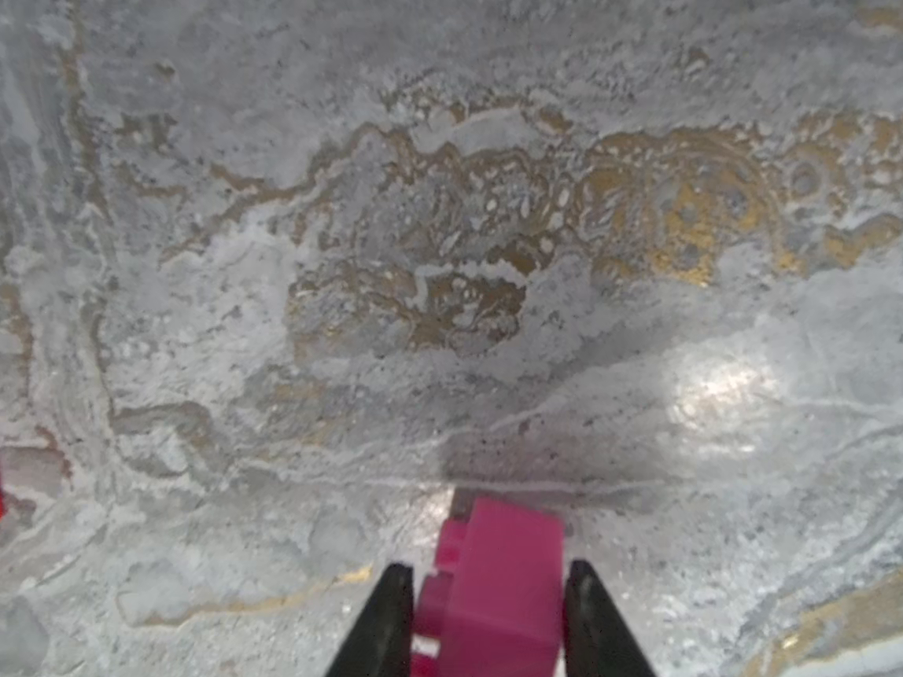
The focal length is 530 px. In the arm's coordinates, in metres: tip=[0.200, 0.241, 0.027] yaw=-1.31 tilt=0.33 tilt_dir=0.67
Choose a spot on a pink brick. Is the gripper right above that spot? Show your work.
Pink brick: pixel (495, 631)
Going straight down, the gripper lands at: (496, 594)
Offset right in the image: about 0.003 m
Offset up in the image: about 0.006 m (measured in the arm's xy plane; from this camera angle, the point appears below the landing spot)
Image right, in the arm's axes = (cos(yaw), sin(yaw)) = (cos(-1.31), sin(-1.31)) = (0.258, -0.966)
Image up, in the arm's axes = (-sin(yaw), cos(yaw)) = (0.966, 0.258)
Move = offset right * image right + offset up * image up = 0.003 * (0.258, -0.966) + 0.006 * (0.966, 0.258) = (0.007, -0.001) m
New position = tip + move = (0.200, 0.241) + (0.007, -0.001) = (0.207, 0.240) m
Distance to move = sqrt(0.007^2 + (-0.001)^2) = 0.007 m
Lined up (within 0.02 m)? 0.007 < 0.02, so yes
